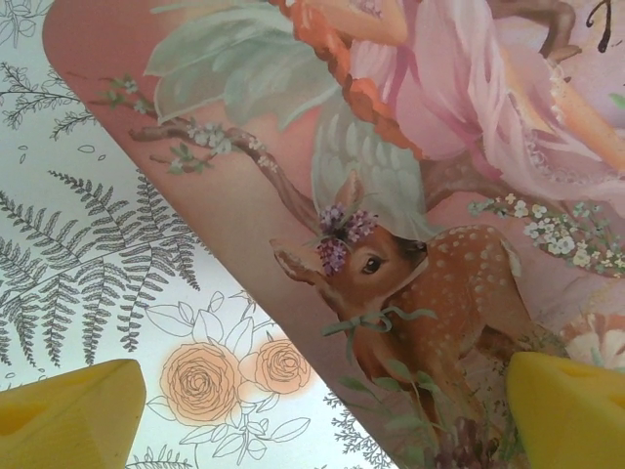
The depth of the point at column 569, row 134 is 0.098 meters.
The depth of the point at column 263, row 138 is 0.103 meters.
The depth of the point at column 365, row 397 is 0.097 meters.
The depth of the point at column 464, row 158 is 0.099 meters.
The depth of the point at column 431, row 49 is 0.100 meters.
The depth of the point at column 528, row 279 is 0.096 meters.
